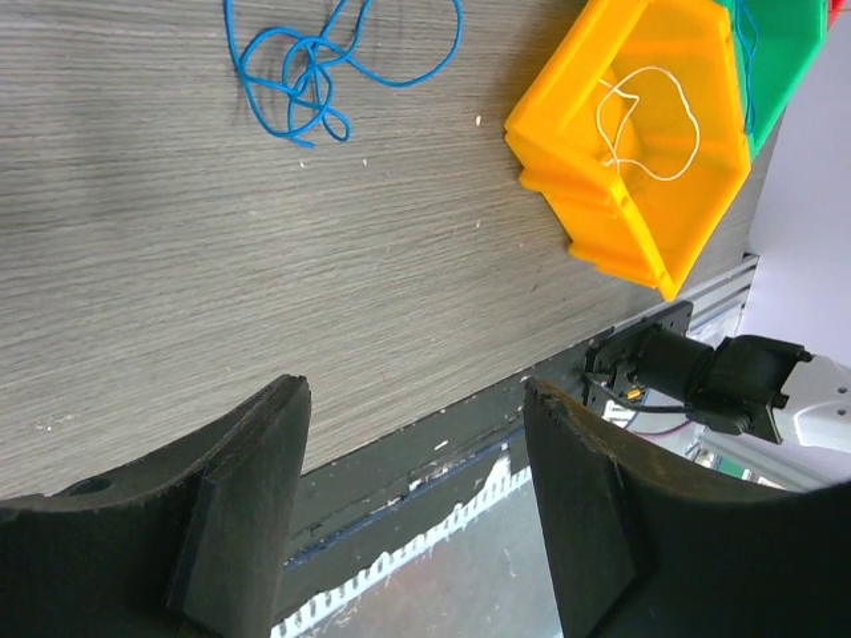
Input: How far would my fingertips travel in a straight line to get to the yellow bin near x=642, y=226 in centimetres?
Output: about 21.8 centimetres
